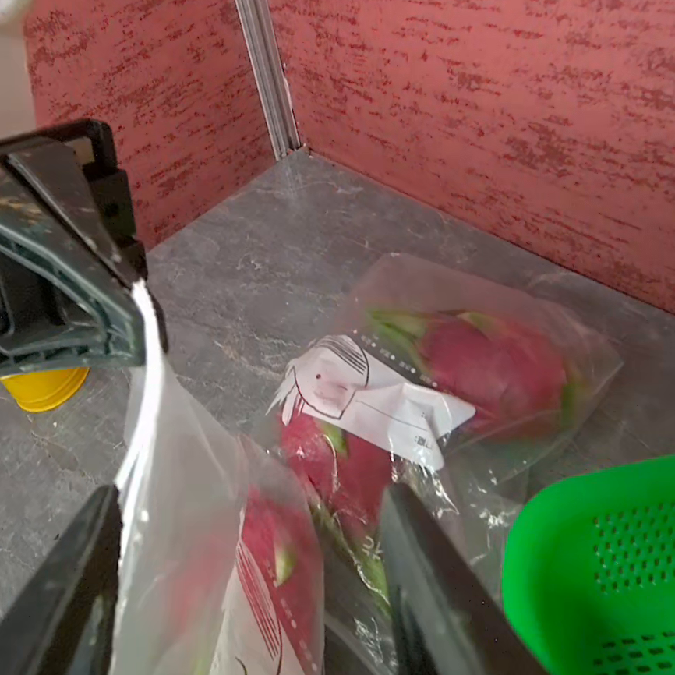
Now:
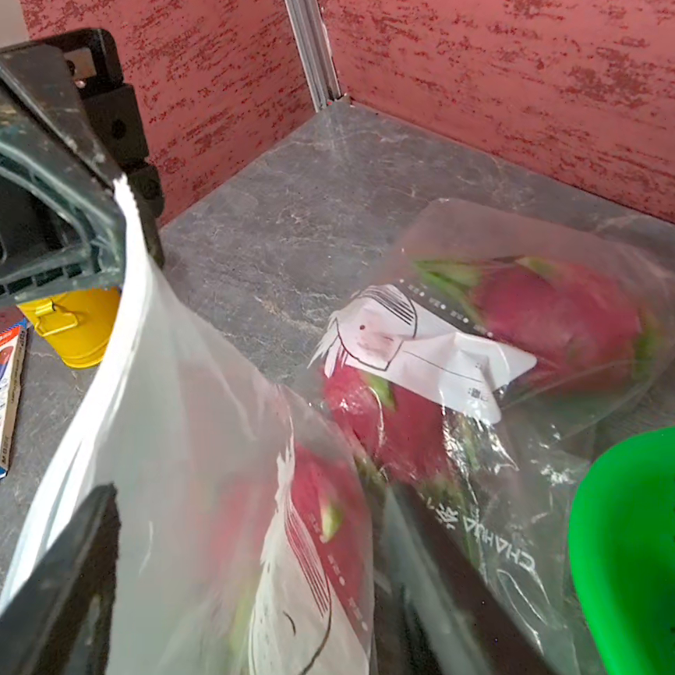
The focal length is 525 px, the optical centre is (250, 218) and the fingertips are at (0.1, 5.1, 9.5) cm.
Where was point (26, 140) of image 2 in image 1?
[52, 239]
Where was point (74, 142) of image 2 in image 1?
[93, 242]
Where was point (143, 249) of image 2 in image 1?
[157, 344]
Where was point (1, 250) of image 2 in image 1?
[8, 324]
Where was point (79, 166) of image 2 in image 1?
[100, 266]
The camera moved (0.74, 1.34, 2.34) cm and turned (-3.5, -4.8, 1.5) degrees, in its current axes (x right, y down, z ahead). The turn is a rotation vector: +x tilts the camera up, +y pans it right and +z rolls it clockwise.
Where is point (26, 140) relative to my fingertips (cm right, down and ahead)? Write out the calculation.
In image 1: (52, 239)
Lens distortion: small, but non-square pixels can throw off triangulation
Depth ≈ 12.2 cm
Right of the camera = (x − centre x) × depth ÷ focal length = (26 − 250) × 12.2 ÷ 525 = -5.2 cm
Down from the camera = (y − centre y) × depth ÷ focal length = (140 − 218) × 12.2 ÷ 525 = -1.8 cm
Offset = (right, down, depth) − fingertips = (-5.2, -1.8, 12.2) − (0.1, 5.1, 9.5) = (-5.3, -6.9, 2.7) cm
Would closing now pinch that exact spot? no
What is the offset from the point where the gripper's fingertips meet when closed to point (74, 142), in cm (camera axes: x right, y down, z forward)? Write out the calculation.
In image 1: (93, 242)
Lens distortion: small, but non-square pixels can throw off triangulation
Depth ≈ 12.4 cm
Right of the camera = (x − centre x) × depth ÷ focal length = (74 − 250) × 12.4 ÷ 525 = -4.2 cm
Down from the camera = (y − centre y) × depth ÷ focal length = (142 − 218) × 12.4 ÷ 525 = -1.8 cm
Offset = (right, down, depth) − fingertips = (-4.2, -1.8, 12.4) − (0.1, 5.1, 9.5) = (-4.3, -6.9, 2.9) cm
Would closing now pinch that exact spot? no
